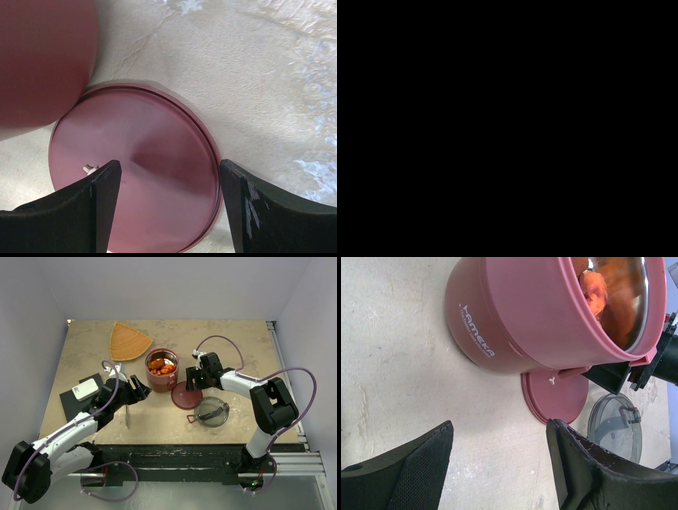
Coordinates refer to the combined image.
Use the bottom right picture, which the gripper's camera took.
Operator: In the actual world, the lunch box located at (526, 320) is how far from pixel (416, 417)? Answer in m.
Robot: 0.145 meters
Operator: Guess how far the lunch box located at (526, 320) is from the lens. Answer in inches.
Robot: 5.9 inches
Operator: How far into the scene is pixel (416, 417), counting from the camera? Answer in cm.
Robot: 22.2 centimeters
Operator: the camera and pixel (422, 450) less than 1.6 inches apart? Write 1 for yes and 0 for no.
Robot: 0
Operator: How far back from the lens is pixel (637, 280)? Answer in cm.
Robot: 20.7 centimeters
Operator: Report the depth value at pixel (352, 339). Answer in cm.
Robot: 19.4 centimeters
